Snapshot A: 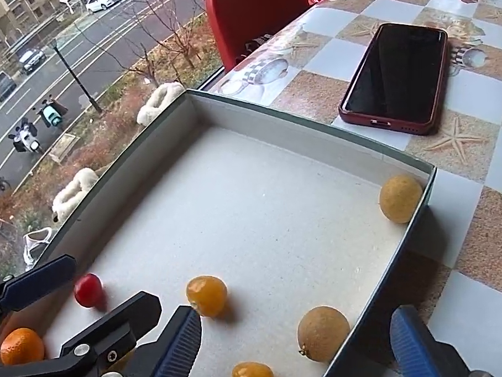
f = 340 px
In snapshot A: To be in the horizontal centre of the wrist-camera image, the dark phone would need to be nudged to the left.
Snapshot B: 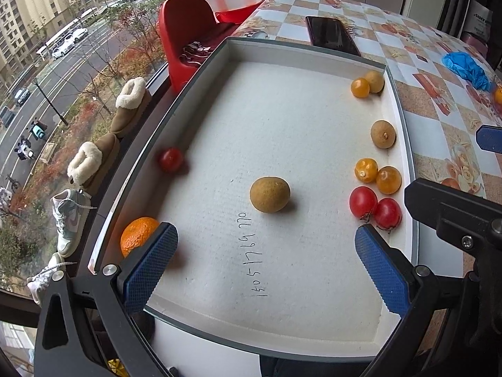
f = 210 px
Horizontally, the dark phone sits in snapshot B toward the right.
